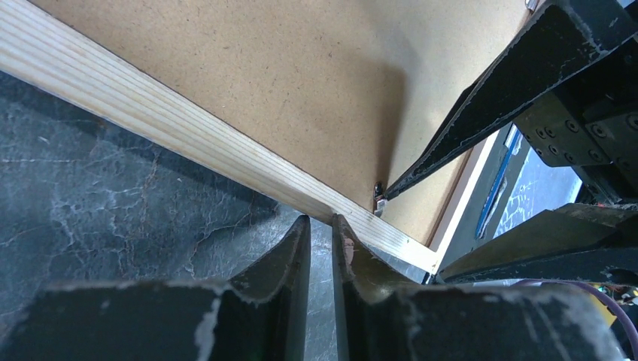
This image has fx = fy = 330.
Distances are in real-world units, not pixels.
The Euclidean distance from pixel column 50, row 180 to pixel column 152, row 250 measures 39 mm.
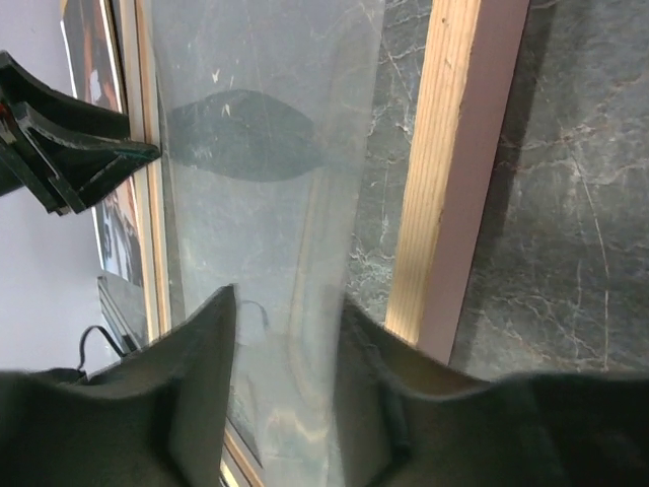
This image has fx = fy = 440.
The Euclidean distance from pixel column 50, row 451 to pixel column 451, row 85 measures 120 mm.
